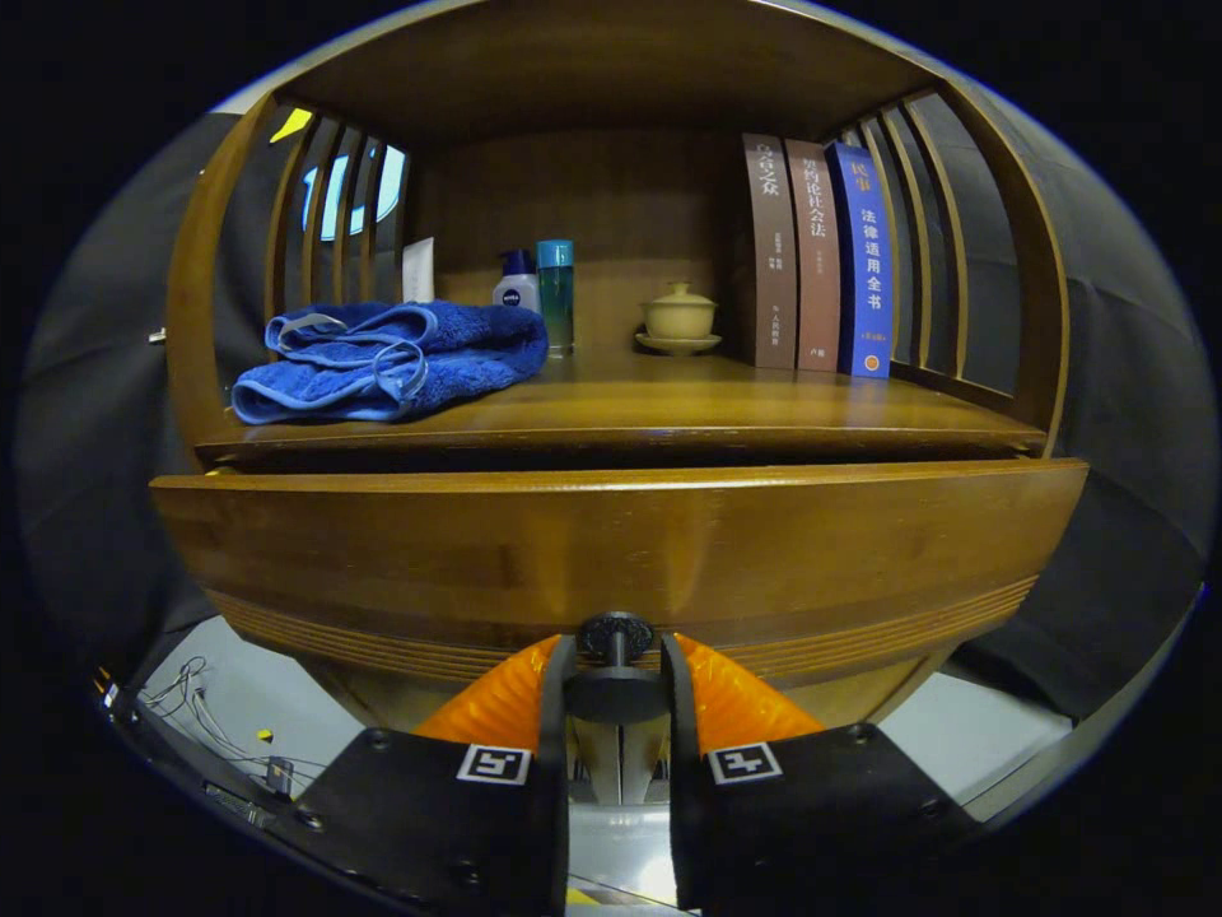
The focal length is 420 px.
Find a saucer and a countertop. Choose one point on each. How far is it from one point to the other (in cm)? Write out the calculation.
Saucer: at (679, 345), depth ≈ 37.7 cm
Countertop: at (689, 408), depth ≈ 18.2 cm
Gap across the image ≈ 11.0 cm
Depth gap = 37.7 − 18.2 = 19.5 cm
Distance = √(gap across the image² + depth gap²) = √(11.0² + 19.5²) = 22.4 cm
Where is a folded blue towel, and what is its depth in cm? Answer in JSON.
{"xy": [390, 361], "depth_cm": 18.8}
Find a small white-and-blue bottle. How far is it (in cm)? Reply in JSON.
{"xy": [516, 283], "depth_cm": 38.2}
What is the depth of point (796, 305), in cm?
30.2
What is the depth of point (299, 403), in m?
0.172
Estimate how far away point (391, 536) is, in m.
0.125
